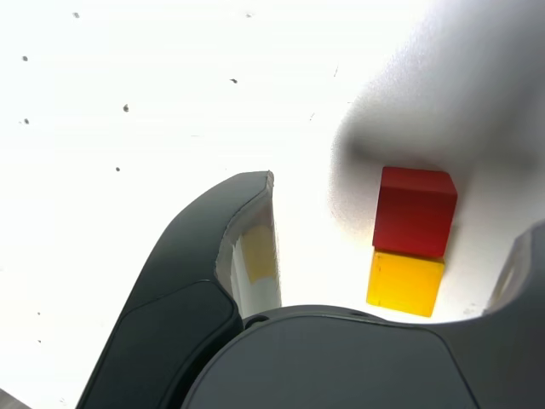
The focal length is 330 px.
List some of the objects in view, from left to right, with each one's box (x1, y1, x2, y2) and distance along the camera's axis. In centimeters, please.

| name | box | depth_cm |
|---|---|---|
| yellow cube | [367, 250, 445, 317] | 20.5 |
| red cube | [373, 167, 457, 257] | 18.4 |

